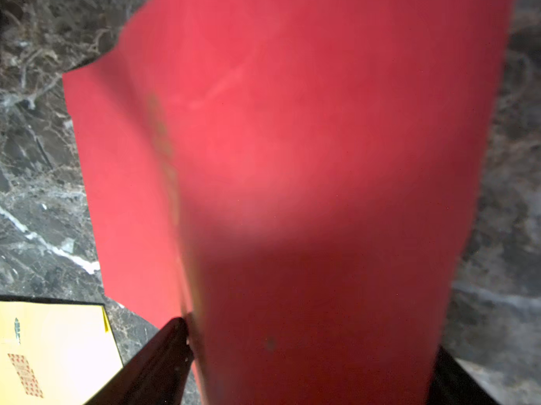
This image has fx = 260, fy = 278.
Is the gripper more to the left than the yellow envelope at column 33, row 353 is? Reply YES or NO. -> NO
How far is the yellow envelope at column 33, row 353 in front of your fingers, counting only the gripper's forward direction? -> Looks like 2.1 in.
